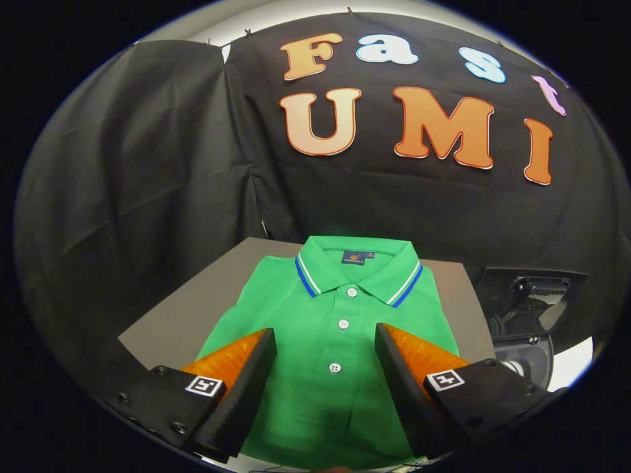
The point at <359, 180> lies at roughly 78.1 centimetres from the camera.
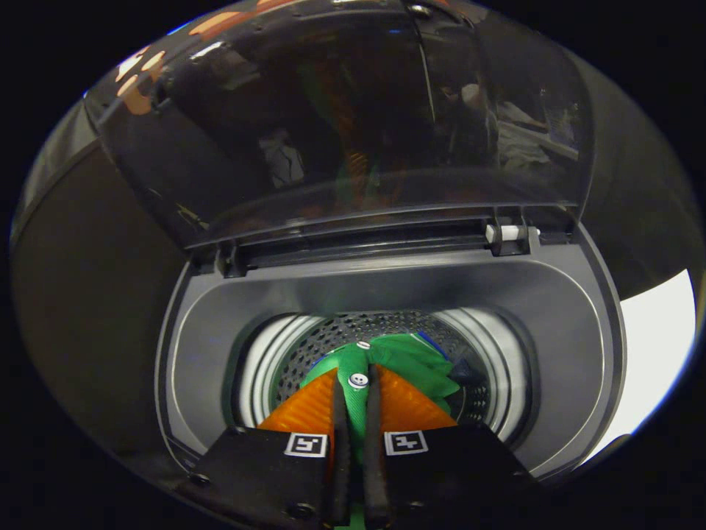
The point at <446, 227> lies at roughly 16.8 centimetres from the camera.
